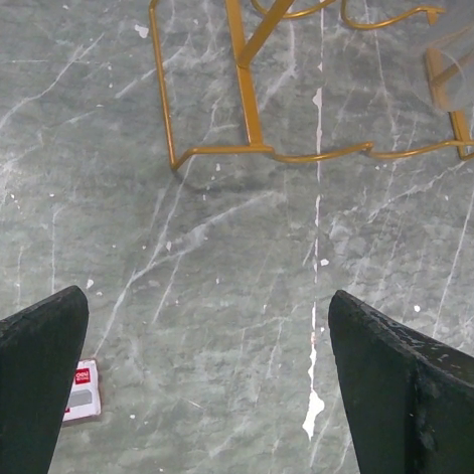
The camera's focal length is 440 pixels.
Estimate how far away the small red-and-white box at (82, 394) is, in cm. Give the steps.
True span ≈ 3.8 cm
Opposite edges: (82, 360), (82, 418)
Span in pixels = 418 - 360 = 58 px
Depth = focal length × true span / span in pixels = 440 × 3.8 / 58 = 28.8 cm
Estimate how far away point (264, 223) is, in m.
0.381
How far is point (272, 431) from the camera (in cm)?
34.9
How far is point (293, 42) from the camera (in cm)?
43.0
